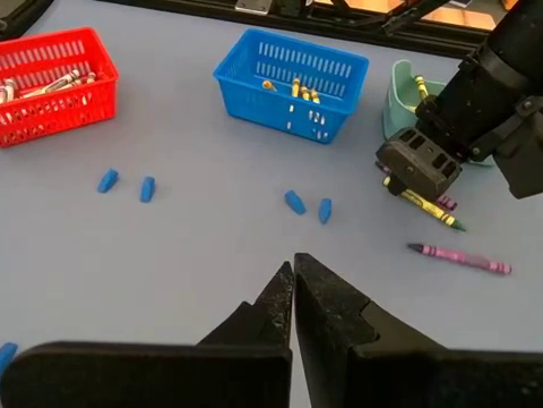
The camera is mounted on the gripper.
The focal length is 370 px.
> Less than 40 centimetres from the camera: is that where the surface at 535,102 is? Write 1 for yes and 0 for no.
1
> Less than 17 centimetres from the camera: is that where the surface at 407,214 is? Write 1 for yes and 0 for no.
0
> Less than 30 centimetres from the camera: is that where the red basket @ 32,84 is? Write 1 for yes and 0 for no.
0
